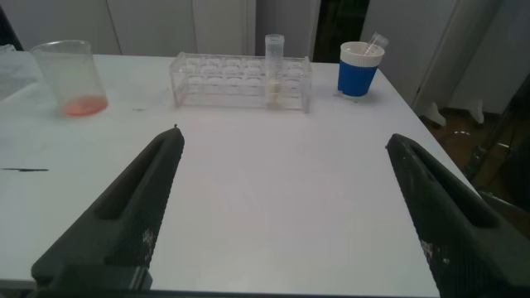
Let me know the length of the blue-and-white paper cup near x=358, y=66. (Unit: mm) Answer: 103
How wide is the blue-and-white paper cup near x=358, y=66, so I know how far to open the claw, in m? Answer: 0.063
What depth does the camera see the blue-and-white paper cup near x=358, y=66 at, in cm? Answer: 47.6
